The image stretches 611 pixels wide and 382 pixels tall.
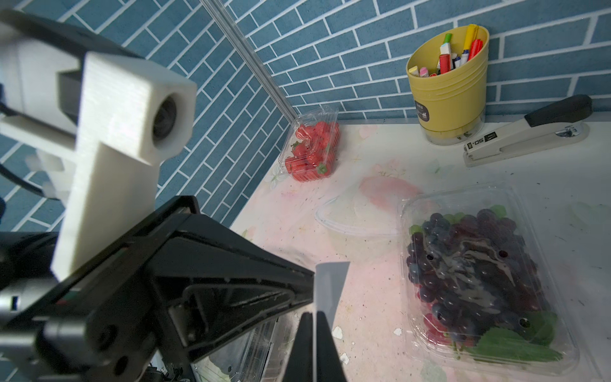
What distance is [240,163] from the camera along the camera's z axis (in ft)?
2.478

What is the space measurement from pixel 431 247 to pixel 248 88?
69.1cm

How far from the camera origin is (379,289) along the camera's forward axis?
14.46 inches

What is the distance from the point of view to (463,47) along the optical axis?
365 millimetres

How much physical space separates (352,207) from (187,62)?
1.886 feet

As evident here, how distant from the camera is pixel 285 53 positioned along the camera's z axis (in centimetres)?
61.2

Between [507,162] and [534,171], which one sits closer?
[534,171]

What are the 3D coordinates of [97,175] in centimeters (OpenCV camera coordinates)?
(-7.8, -0.8, 7.9)

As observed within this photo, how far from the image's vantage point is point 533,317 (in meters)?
0.204

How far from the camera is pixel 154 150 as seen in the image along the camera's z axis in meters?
0.075

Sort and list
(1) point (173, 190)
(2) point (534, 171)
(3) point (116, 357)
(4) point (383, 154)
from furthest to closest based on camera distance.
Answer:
(1) point (173, 190), (4) point (383, 154), (2) point (534, 171), (3) point (116, 357)

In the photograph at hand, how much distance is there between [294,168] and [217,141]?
30.1 cm

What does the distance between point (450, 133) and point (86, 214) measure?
49.5cm

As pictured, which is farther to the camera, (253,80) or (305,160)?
(253,80)

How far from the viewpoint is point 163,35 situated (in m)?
0.541

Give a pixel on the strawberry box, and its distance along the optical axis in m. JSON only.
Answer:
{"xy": [312, 148], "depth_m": 0.549}

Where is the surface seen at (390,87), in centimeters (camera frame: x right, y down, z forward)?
(19.8, -24.9, 51.7)

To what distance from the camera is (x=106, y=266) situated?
86mm

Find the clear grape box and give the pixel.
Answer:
(479, 280)
